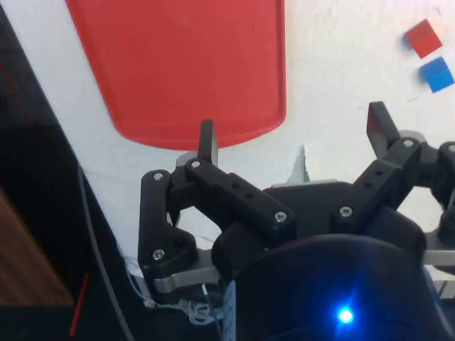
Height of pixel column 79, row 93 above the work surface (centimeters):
0
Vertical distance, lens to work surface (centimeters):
52
